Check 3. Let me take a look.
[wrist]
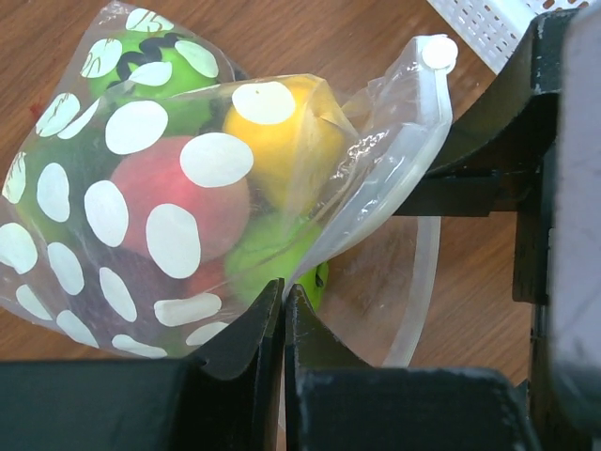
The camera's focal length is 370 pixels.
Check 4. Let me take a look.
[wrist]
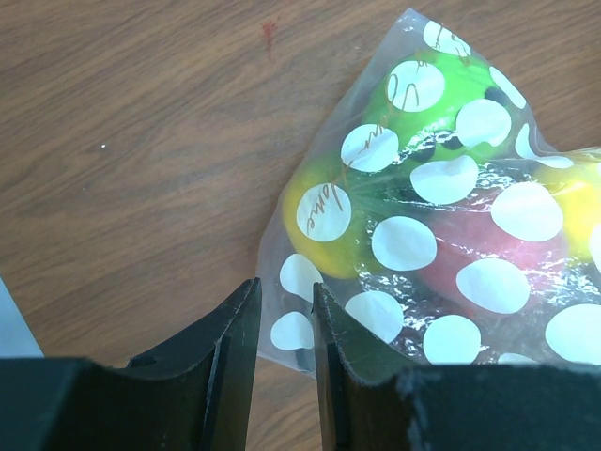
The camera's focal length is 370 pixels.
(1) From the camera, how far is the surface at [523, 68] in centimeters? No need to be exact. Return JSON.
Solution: {"answer_cm": 27}
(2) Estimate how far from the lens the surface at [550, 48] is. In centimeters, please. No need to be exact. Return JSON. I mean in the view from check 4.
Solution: {"answer_cm": 27}
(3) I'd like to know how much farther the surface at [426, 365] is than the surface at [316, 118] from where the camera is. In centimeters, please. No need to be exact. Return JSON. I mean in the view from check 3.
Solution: {"answer_cm": 13}
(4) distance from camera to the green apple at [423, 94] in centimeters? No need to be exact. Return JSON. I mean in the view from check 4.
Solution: {"answer_cm": 18}
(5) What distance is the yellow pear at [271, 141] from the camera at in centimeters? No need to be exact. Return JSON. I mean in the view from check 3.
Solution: {"answer_cm": 15}
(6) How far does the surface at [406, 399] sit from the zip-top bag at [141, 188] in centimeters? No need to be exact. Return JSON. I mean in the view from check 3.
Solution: {"answer_cm": 15}
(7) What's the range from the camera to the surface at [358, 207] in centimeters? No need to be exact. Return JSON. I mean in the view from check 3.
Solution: {"answer_cm": 12}
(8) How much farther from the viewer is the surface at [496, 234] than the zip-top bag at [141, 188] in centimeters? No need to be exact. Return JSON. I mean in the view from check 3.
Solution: {"answer_cm": 13}
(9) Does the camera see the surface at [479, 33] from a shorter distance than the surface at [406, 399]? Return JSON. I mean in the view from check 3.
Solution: {"answer": false}
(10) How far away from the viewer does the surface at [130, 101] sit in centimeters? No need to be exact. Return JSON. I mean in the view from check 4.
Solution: {"answer_cm": 24}
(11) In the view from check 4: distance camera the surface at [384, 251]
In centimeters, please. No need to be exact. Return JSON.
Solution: {"answer_cm": 17}
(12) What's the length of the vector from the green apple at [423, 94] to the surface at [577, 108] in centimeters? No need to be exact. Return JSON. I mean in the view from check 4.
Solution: {"answer_cm": 18}
